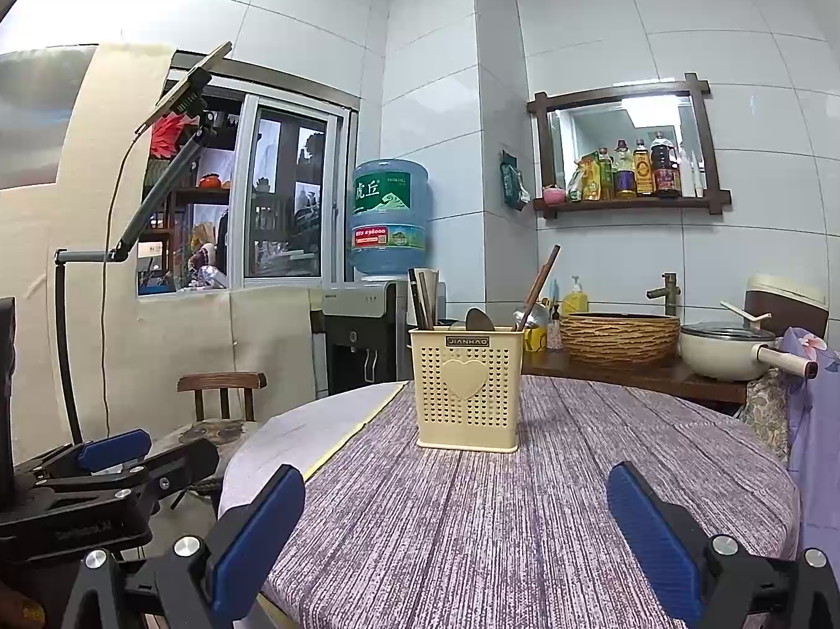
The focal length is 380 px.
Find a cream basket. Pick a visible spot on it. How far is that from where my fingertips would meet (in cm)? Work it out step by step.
Where the fingertips would meet: at (458, 463), depth ≈ 12.9 cm
Cream basket: at (466, 373), depth ≈ 46.0 cm
Ahead = object depth − fingertip depth = 46.0 − 12.9 = 33.1 cm
Right of the fingertips ≈ 1.2 cm
Down from the fingertips ≈ -1.9 cm
Distance = √(ahead² + right² + down²) = √(33.1² + 1.2² + (-1.9)²) = 33.2 cm
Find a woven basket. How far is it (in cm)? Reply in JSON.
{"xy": [593, 337], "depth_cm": 96.8}
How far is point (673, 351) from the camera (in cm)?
96.4
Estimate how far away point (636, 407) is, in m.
0.634
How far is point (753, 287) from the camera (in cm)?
85.7
